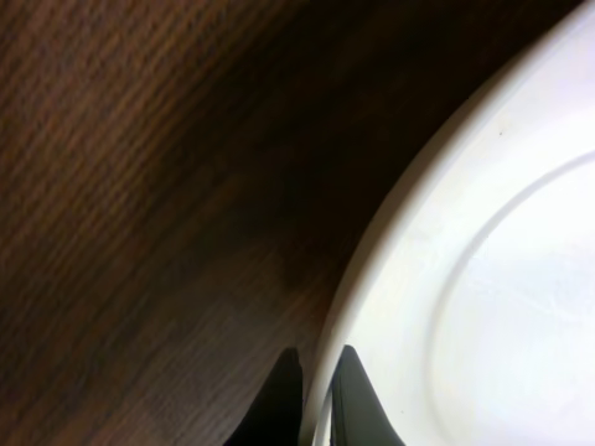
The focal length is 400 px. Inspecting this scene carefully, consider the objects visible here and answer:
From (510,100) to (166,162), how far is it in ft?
0.265

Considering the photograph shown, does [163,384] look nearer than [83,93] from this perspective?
No

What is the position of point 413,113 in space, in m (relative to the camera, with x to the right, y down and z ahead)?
(0.028, -0.026, 0.096)

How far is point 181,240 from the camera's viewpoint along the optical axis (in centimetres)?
10.1

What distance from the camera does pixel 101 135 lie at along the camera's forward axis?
93mm

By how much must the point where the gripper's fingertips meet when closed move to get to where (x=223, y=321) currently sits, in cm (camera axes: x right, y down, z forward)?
(-2.2, -0.8, 1.3)

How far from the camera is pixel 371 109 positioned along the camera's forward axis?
95mm

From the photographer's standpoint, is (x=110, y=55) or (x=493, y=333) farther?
(x=493, y=333)

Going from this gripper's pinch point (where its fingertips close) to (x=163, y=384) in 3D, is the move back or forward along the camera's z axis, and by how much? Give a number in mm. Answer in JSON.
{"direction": "forward", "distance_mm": 17}

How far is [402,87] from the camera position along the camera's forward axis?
94mm

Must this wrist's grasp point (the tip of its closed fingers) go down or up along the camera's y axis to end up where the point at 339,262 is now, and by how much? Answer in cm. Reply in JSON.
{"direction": "up", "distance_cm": 2.4}

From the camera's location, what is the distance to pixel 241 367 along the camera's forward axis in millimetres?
113

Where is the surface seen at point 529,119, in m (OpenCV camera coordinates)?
(0.054, -0.024, 0.092)

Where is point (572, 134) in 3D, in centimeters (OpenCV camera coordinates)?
(6.6, -2.1, 9.4)

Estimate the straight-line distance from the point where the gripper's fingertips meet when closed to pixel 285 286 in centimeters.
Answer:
2.2

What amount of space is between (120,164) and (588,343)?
136 millimetres

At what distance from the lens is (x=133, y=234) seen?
10.0 centimetres

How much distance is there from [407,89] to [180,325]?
8.3 cm

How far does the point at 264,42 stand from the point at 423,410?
0.107 m

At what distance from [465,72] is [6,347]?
13.5cm

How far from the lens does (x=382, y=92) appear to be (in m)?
0.094

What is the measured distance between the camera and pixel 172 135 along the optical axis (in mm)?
94

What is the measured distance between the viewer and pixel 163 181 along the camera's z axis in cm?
9.7
